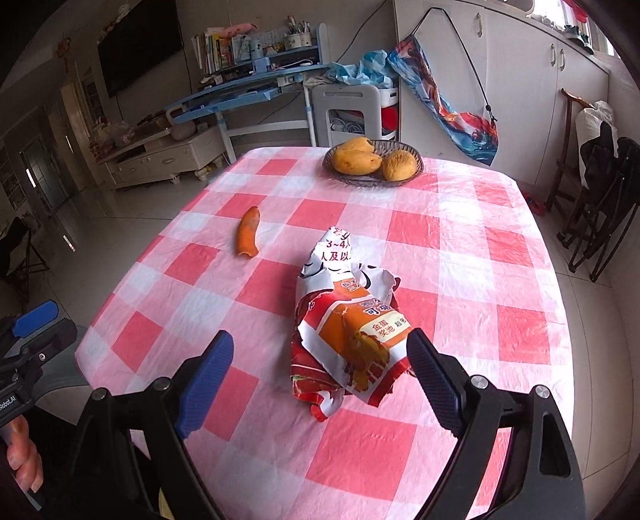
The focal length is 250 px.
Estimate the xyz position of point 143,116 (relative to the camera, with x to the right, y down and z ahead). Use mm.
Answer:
(-1582, -1364, 1454)

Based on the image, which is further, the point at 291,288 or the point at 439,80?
the point at 439,80

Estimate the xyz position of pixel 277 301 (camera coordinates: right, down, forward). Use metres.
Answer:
(-0.036, 0.028, 0.205)

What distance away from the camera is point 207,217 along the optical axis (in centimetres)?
30.8

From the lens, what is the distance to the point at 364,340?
0.133 metres

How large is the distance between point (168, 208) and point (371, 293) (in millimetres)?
1491

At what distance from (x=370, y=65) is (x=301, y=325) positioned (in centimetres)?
111.0

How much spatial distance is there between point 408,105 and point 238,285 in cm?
109.8

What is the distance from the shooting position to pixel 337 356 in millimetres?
144

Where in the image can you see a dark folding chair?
(604, 200)

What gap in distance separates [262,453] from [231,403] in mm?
43

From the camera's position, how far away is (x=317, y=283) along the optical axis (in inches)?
6.37

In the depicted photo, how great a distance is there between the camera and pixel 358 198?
0.294 m

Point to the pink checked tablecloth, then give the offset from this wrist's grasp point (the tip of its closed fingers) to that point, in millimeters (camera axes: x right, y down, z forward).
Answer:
(460, 240), offset (146, -65, 98)

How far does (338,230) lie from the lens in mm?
198

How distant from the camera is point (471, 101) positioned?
2.420 ft

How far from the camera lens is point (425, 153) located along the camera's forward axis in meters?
1.026

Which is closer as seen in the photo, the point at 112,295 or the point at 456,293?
the point at 456,293
